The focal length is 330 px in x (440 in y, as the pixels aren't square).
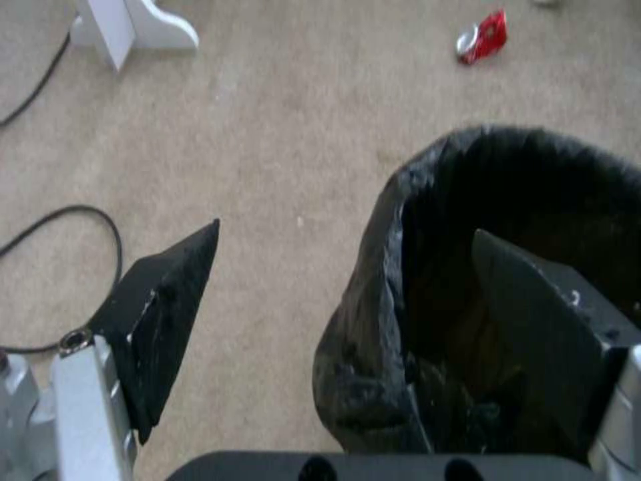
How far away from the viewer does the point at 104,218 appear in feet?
1.812

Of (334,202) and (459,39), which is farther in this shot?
(459,39)

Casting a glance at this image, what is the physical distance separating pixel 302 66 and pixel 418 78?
0.270 metres

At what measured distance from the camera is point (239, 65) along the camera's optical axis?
747 mm

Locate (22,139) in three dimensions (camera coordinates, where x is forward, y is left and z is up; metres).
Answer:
(0.623, 0.575, 0.145)

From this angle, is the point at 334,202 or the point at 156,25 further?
the point at 156,25

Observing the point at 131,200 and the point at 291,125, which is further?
the point at 291,125

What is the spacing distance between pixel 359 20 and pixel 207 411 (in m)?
0.767

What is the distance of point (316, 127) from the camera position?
0.669m

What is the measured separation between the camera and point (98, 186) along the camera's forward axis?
58.4 cm

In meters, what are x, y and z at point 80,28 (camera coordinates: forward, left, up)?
(0.732, 0.544, 0.359)

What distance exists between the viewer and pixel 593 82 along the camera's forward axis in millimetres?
763

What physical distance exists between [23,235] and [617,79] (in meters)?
1.250

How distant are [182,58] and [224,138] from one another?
0.232 metres

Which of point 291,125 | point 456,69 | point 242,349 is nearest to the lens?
point 242,349

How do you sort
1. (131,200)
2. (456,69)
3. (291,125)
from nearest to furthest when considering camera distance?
(131,200), (291,125), (456,69)

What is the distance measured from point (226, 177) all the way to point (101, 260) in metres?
0.225

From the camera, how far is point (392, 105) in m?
0.707

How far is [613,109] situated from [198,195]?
0.899m

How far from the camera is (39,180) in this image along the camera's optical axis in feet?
1.918

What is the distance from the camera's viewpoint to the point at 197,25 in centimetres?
80.5

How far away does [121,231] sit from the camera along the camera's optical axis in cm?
54.5

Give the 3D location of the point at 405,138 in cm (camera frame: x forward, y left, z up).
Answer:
(66.5, -17.4, 15.5)
